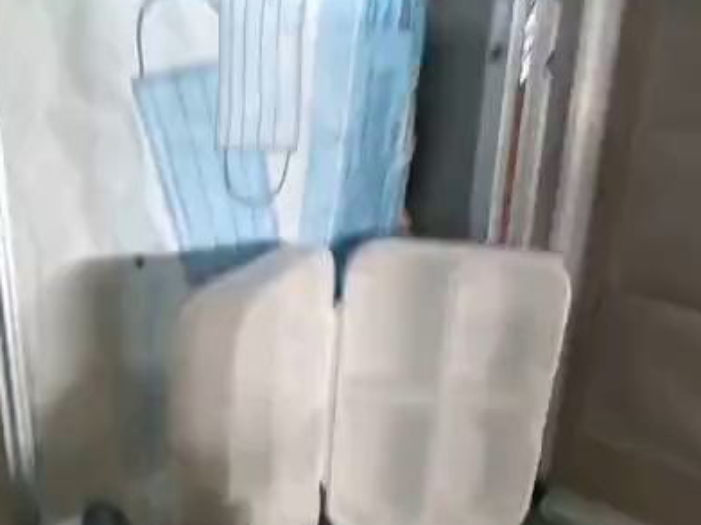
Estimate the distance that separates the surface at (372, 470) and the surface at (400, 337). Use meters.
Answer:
Roughly 0.049 meters
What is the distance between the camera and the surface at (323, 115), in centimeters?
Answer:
Roughly 20.7 centimeters
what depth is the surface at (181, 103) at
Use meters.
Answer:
Roughly 0.181 meters
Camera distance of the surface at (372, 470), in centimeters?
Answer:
Roughly 23.4 centimeters
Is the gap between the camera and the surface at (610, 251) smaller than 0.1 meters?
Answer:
No
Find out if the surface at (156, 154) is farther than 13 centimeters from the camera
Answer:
Yes
